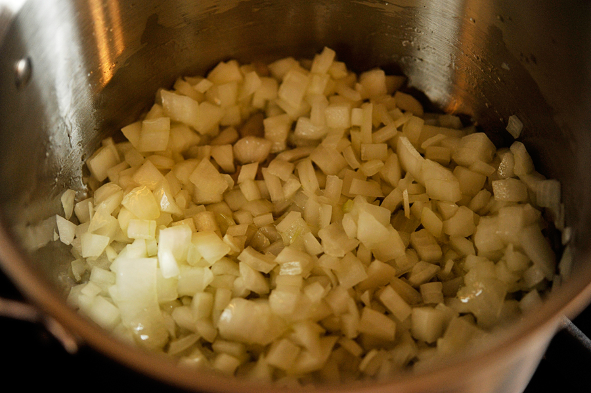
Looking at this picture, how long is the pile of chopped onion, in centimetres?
The estimate for the length of the pile of chopped onion is 18.5 cm.
